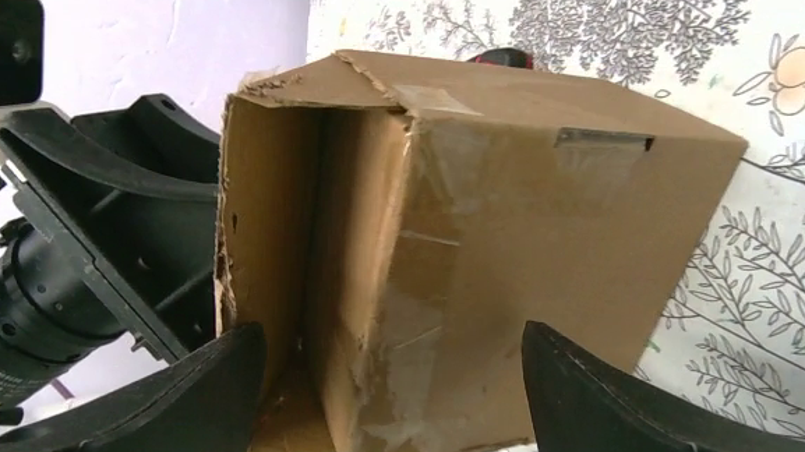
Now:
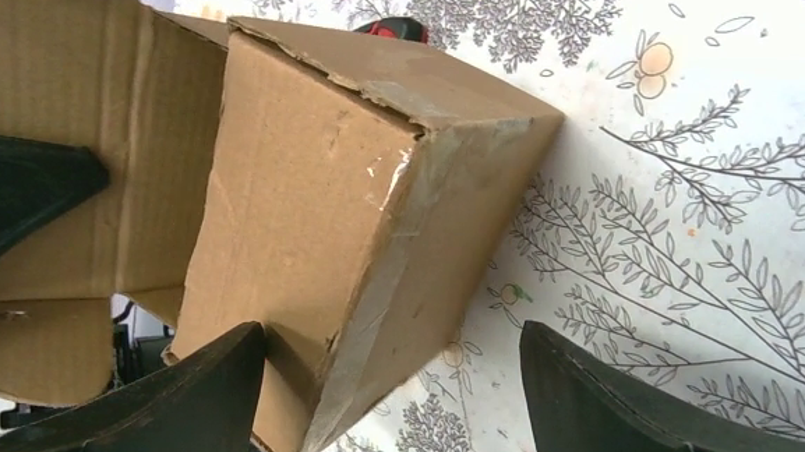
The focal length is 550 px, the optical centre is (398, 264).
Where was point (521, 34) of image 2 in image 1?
[631, 52]
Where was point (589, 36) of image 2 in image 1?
[710, 48]
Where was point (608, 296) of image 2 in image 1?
[751, 350]
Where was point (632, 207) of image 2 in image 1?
[775, 244]
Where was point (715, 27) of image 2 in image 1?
out of view
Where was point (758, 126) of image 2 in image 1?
out of view
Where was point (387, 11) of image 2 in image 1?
[491, 42]
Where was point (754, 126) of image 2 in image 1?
out of view
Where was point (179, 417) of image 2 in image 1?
on the gripper
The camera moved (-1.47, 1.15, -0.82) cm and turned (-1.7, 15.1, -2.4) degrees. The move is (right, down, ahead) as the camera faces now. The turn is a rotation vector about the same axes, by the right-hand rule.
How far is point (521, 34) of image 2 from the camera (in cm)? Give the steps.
In image 1: (631, 52)
Lens distortion: small
Corrected for the turn = (631, 52) rotated by (1.7, -15.1, 2.4) degrees = (484, 56)
Disparity in x = 484 - 521 = -37 px
Pixels from centre = 484 - 398 = 86 px
Depth = (focal length × move right - pixels from centre × move ahead) / disparity = (550 × (-1.47) - 86 × (-0.82)) / (-37) = (-808.5 - (-70.52)) / (-37) = -737.98 / (-37) = 19.9 cm
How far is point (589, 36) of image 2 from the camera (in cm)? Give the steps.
In image 1: (710, 48)
Lens distortion: small
Corrected for the turn = (710, 48) rotated by (1.7, -15.1, 2.4) degrees = (550, 62)
Disparity in x = 550 - 589 = -39 px
Pixels from centre = 550 - 398 = 152 px
Depth = (focal length × move right - pixels from centre × move ahead) / disparity = (550 × (-1.47) - 152 × (-0.82)) / (-39) = (-808.5 - (-124.64)) / (-39) = -683.86 / (-39) = 17.5 cm
